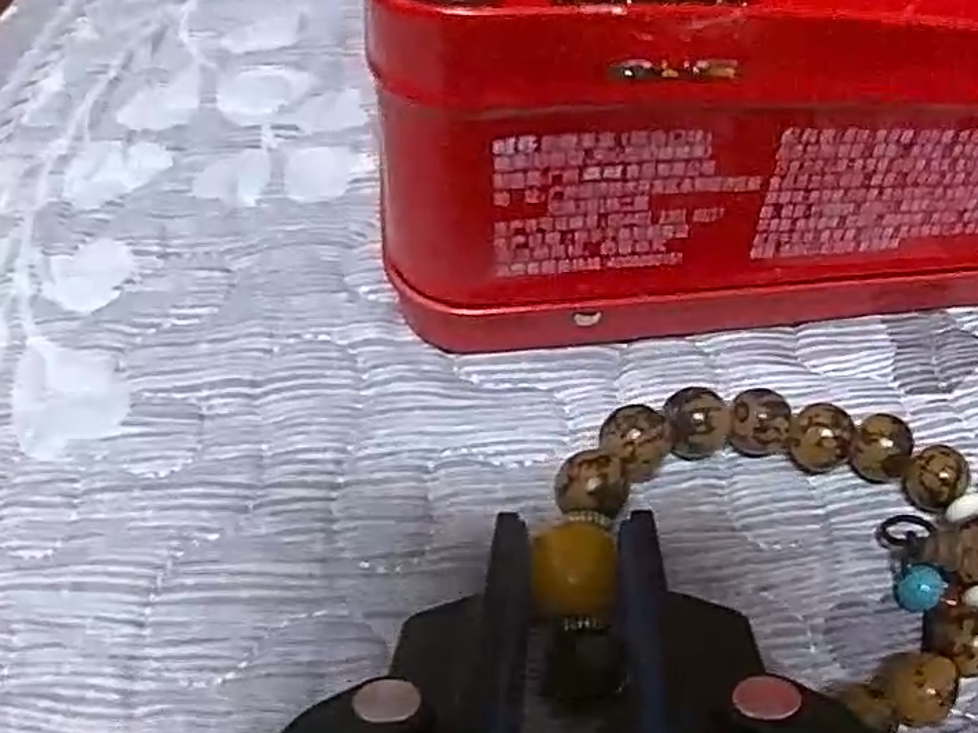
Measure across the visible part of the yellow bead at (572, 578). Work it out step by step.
Real size ≈ 1.4 cm
Edge pixels: (572, 521), (572, 617)
Size in the image = 617 − 521 = 96 px
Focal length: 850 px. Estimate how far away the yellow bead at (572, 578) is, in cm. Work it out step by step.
Depth = focal length × real size / size in the image = 850 × 1.4 / 96 = 12.4 cm
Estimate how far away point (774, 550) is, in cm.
13.1
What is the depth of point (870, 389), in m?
0.153
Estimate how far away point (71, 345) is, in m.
0.146
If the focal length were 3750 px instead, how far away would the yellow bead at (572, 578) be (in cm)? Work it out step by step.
Depth = focal length × real size / size in the image = 3750 × 1.4 / 96 = 54.7 cm
